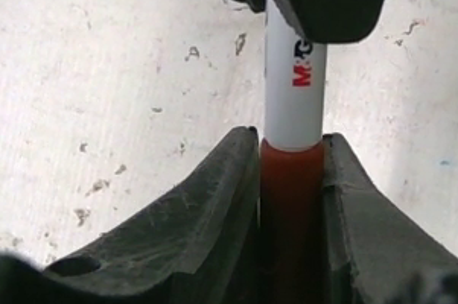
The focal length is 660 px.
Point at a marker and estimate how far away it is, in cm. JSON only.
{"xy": [291, 164], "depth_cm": 10.7}
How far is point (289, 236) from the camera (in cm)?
11.2
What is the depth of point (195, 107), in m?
0.316
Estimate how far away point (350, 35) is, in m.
0.093
